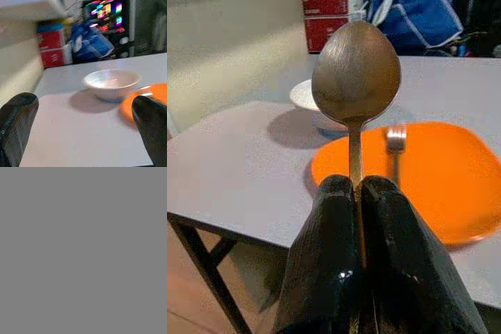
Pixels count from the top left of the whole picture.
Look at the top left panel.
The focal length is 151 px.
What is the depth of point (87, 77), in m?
0.493
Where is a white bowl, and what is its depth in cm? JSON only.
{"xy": [112, 83], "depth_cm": 50.1}
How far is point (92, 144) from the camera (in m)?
0.308
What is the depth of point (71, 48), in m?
0.937
